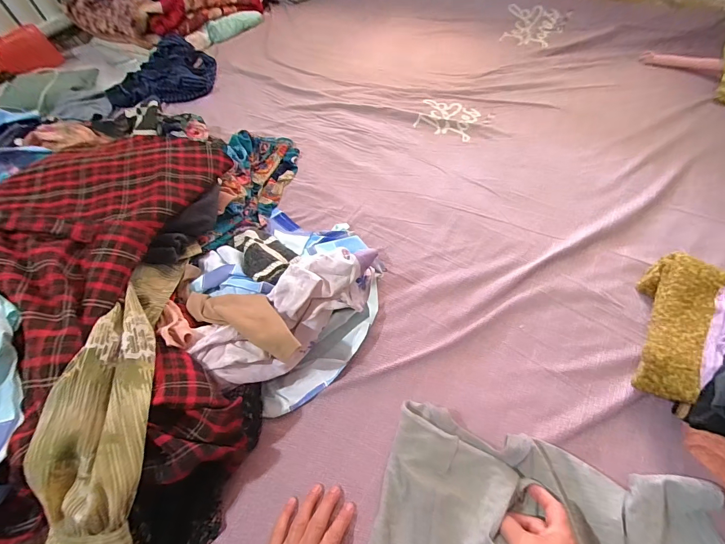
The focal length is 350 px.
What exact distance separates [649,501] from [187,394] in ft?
1.824

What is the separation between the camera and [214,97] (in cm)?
111.3

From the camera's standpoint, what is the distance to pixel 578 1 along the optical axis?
3.781 ft

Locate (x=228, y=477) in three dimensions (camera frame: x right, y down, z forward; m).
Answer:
(-0.183, 0.280, 0.476)

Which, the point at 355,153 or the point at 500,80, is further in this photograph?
the point at 500,80

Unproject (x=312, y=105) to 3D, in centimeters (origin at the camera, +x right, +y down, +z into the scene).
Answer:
(-14.9, -49.6, 104.0)

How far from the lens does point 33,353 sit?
1.401 feet

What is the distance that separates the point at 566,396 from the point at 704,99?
0.980 meters

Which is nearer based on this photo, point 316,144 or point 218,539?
point 218,539

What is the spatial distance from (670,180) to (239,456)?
96.3 cm

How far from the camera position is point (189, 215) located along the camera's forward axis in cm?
60.6

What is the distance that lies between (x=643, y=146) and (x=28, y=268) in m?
1.217

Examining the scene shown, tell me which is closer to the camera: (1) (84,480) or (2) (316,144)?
(1) (84,480)

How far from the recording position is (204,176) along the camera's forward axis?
652 mm

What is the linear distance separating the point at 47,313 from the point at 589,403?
744 millimetres

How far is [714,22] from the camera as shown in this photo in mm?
1036

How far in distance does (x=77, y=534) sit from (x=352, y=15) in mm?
1634

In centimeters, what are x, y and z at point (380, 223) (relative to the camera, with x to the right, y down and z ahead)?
(3.8, -10.2, 73.8)

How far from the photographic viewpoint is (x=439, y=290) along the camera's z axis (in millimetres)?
626

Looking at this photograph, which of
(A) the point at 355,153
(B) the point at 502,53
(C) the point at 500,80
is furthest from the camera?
(B) the point at 502,53

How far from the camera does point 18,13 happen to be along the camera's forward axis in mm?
1285

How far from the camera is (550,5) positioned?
118.0 centimetres

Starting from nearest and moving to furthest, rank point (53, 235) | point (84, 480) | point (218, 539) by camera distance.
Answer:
point (84, 480), point (218, 539), point (53, 235)
